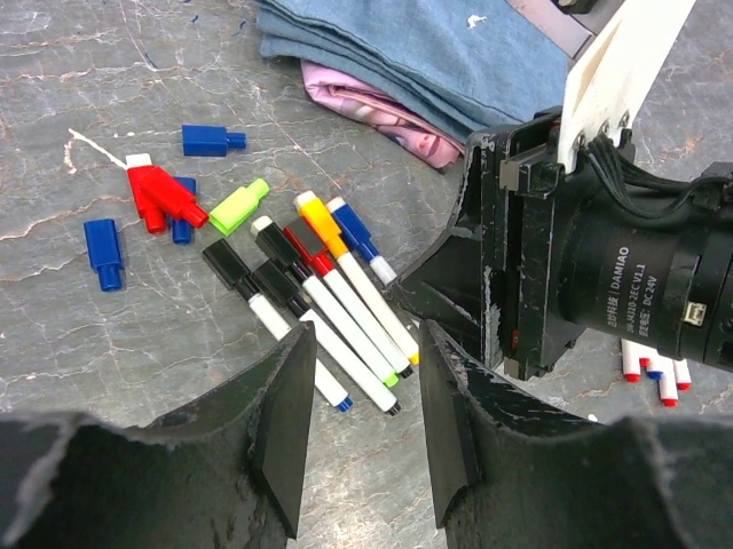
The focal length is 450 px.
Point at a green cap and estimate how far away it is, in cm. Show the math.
Pixel: (241, 205)
Edge pixels: (215, 227), (264, 182)
Span in pixels = √((264 − 215)² + (227 − 182)²) = 67 px
Actual span ≈ 3.6 cm
Depth = focal length × actual span ÷ span in pixels = 450 × 3.6 ÷ 67 = 24.2 cm
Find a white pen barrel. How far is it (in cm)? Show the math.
Pixel: (314, 286)
Edge pixels: (308, 279), (390, 379)
Span in pixels = √((390 − 308)² + (379 − 279)²) = 129 px
Actual span ≈ 6.8 cm
Depth = focal length × actual span ÷ span in pixels = 450 × 6.8 ÷ 129 = 23.7 cm
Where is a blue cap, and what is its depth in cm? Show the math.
Pixel: (100, 231)
Edge pixels: (98, 220), (111, 291)
Span in pixels = √((111 − 98)² + (291 − 220)²) = 72 px
Actual span ≈ 3.4 cm
Depth = focal length × actual span ÷ span in pixels = 450 × 3.4 ÷ 72 = 21.2 cm
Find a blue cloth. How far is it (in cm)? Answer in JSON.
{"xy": [493, 73], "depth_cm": 29.1}
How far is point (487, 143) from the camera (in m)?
0.15
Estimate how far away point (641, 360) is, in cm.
30.5
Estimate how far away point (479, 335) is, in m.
0.20
